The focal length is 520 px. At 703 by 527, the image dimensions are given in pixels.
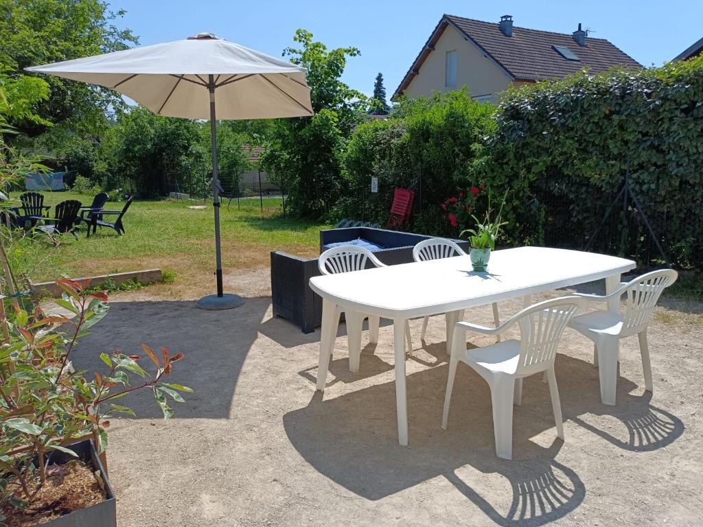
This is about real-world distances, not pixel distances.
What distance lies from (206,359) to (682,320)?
4364 mm

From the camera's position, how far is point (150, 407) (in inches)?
127

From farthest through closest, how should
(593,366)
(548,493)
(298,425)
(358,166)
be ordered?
1. (358,166)
2. (593,366)
3. (298,425)
4. (548,493)

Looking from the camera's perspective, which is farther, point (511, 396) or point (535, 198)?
point (535, 198)

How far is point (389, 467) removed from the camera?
2.58 meters

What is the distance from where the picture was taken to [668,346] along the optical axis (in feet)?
14.0

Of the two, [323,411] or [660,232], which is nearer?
[323,411]

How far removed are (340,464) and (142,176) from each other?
21148 mm

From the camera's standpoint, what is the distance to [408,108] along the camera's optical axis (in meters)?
13.5

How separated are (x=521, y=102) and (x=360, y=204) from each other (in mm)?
4631

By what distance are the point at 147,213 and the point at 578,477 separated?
14.2m

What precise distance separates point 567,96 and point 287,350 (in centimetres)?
519

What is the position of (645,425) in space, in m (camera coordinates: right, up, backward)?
(1.70, -0.93, -3.01)

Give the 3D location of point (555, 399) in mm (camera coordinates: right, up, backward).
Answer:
(1090, -724, -2783)

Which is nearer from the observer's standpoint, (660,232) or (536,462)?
(536,462)

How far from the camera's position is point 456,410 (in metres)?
3.19

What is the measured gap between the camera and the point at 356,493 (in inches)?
93.3

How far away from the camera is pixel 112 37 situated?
1767 centimetres

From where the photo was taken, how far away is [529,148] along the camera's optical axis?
24.3ft

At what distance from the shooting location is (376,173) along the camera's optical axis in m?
10.7

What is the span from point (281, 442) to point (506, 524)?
1.22 meters

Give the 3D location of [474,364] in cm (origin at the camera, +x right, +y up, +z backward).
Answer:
(66, -54, -279)

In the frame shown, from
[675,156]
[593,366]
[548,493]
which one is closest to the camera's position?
[548,493]
